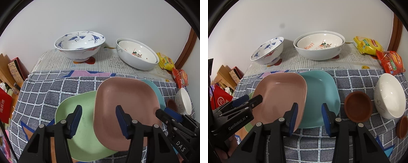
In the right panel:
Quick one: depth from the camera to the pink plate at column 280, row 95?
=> 0.17 m
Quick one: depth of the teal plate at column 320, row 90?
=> 0.20 m
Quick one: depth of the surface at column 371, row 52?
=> 0.23 m
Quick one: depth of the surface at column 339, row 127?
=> 0.07 m
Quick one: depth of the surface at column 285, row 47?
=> 0.38 m
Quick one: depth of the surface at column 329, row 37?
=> 0.29 m
